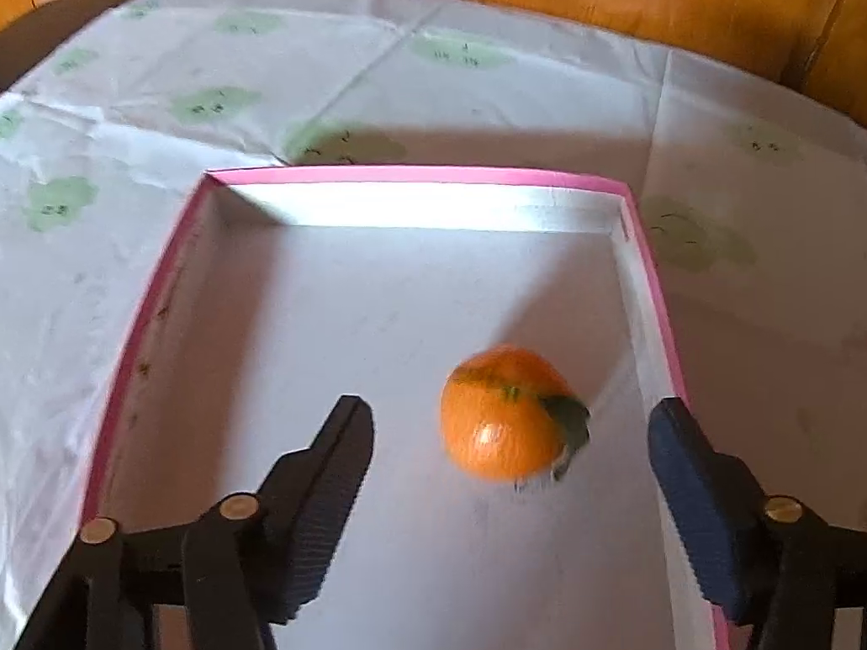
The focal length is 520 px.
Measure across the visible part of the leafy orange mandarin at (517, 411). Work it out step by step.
True span ≈ 4.2 cm
Endpoints: (459, 470), (558, 371)
Span in the image = √((558 − 459)² + (470 − 371)²) = 140 px
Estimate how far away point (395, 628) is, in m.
0.123
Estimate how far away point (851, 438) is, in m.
0.180
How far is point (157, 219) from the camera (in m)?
0.215
